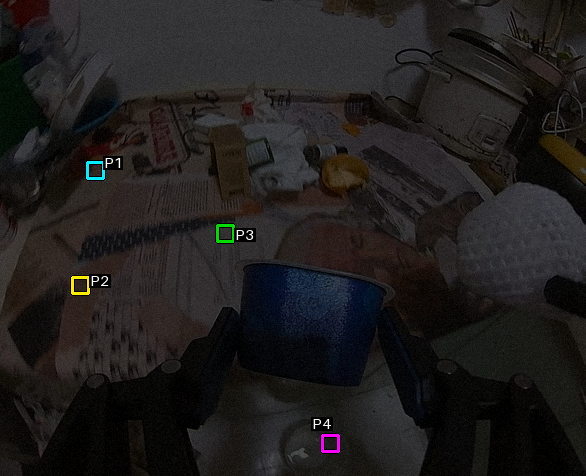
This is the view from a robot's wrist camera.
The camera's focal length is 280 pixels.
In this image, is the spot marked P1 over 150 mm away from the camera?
yep

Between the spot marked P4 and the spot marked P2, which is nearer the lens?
spot marked P4

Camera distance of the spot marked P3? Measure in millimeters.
306

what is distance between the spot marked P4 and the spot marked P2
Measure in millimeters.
290

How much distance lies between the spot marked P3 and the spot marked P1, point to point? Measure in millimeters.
282

